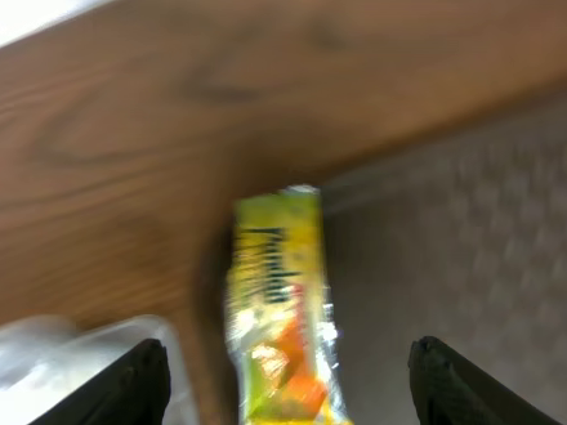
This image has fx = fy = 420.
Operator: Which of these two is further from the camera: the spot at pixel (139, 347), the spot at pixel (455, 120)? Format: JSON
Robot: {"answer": "spot at pixel (455, 120)"}
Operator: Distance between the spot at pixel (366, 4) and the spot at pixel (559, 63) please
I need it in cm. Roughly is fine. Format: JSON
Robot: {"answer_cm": 12}
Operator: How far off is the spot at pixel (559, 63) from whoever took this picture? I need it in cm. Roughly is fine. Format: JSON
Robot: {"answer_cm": 24}
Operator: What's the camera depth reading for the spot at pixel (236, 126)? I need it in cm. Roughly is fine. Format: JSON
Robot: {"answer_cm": 26}
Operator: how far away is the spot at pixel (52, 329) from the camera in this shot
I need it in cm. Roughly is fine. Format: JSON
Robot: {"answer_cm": 24}
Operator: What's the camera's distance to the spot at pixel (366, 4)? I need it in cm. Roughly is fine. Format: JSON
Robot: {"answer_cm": 27}
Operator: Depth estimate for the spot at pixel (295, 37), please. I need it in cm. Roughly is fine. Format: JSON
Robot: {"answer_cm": 27}
